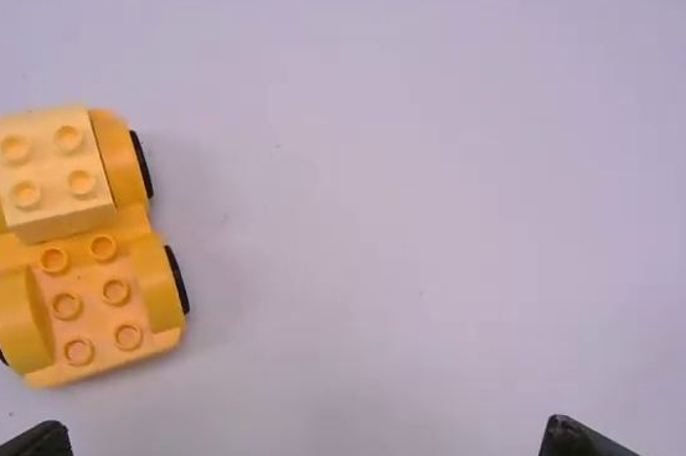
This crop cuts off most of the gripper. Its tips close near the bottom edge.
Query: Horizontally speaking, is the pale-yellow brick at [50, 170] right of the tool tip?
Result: no
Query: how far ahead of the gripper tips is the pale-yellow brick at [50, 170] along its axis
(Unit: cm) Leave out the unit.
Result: 7.9
